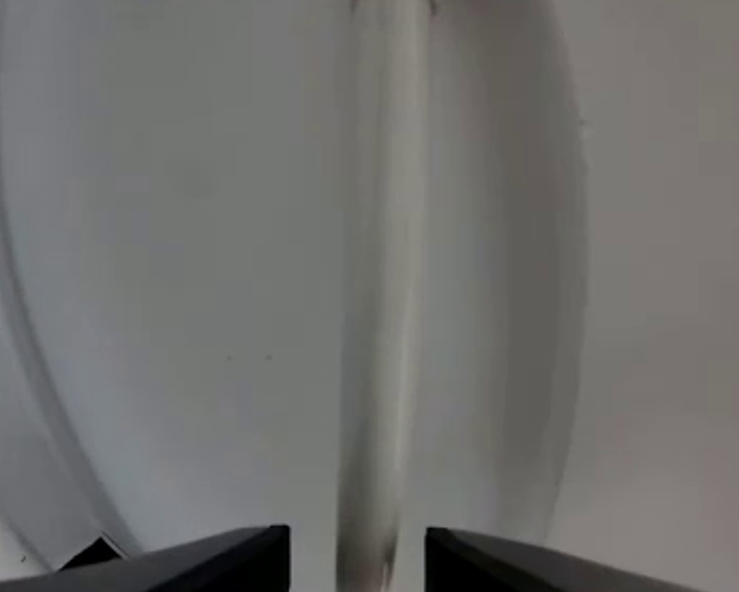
Operator: From the camera, how far is the white wall at (x=144, y=264) in mm?
Robot: It's 158 mm away.
Operator: From the camera, how far is the spot at (x=654, y=346) in mm?
Robot: It's 69 mm away.
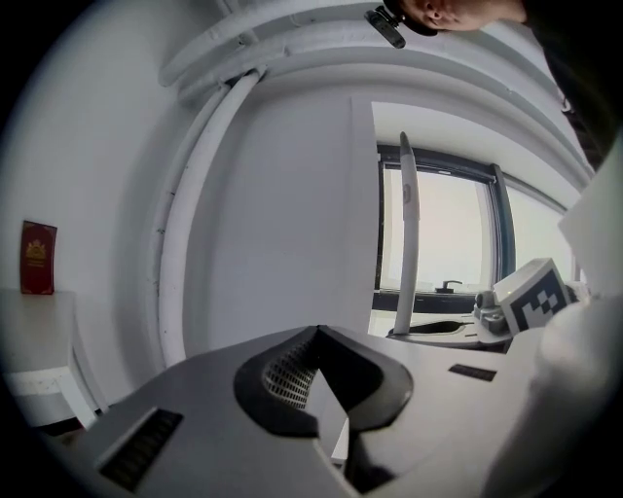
Operator: From the camera, how far is the spot at (x=400, y=234) in mm?
Robot: It's 723 mm away.
Operator: From the camera, how far is the spot at (x=361, y=158) in mm?
Robot: It's 462 mm away.
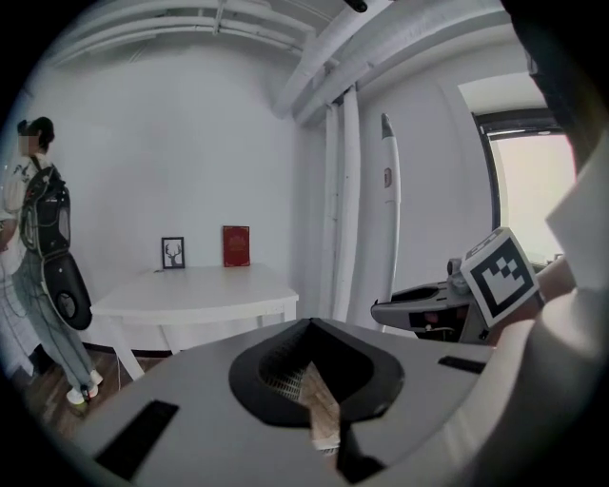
Operator: From the camera, how far is the red book at (x=236, y=246) in mm?
Robot: It's 912 mm away.
Operator: From the camera, how far is the spot at (x=371, y=122) in mm?
Robot: It's 779 mm away.
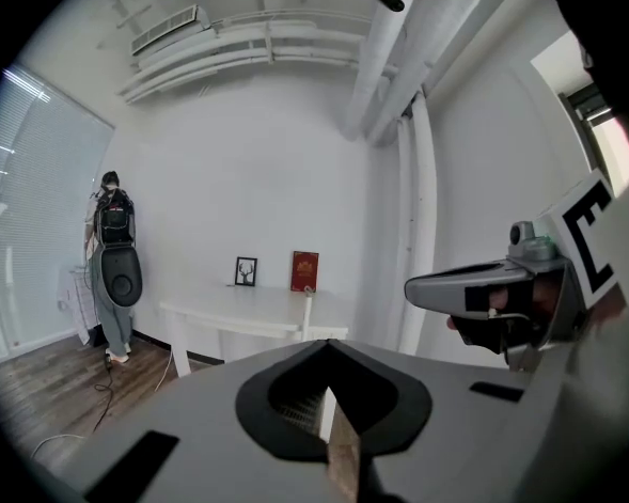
Operator: From the camera, how far is the red card at (x=304, y=271) in mm?
Robot: It's 1097 mm away.
Operator: From the camera, how far is the spot at (x=313, y=191) in mm?
Robot: It's 1152 mm away.
